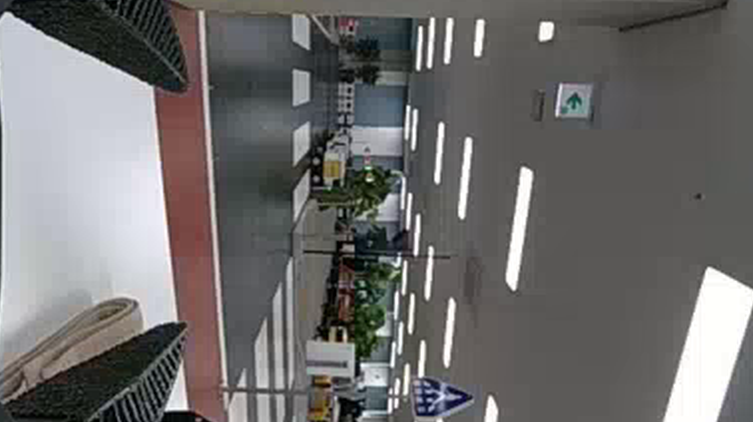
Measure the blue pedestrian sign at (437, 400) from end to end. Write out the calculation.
True size ≈ 48.8 cm
Edge pixels: (413, 400), (473, 400)
Apparent size = 473 − 413 = 60 px
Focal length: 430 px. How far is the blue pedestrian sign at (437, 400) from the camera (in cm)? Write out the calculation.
Distance from the camera = focal length × true size ÷ apparent size = 430 × 48.8 ÷ 60 = 349.7 cm
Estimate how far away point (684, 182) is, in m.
2.176
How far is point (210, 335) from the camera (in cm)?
323.6
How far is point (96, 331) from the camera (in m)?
0.409
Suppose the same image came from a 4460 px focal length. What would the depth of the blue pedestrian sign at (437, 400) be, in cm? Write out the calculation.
Distance from the camera = focal length × true size ÷ apparent size = 4460 × 48.8 ÷ 60 = 3627.5 cm
